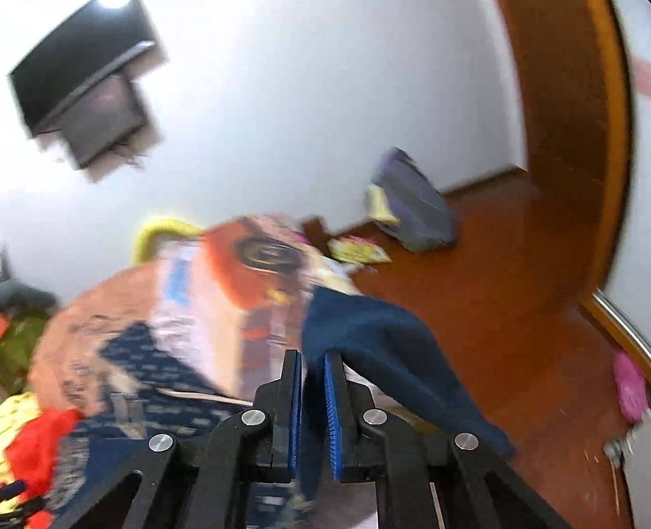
estimated 3D distance, the surface at (164,195) to the surface at (168,215)	10.0 cm
closer one (the surface at (251,439), the surface at (168,215))	the surface at (251,439)
the surface at (123,184) range from camera	108.9 cm
the surface at (482,236) camera range	126.4 cm
the surface at (365,167) depth	139.1 cm
lens-to-surface at (99,253) distance	119.3 cm
the surface at (164,195) range from camera	118.2 cm
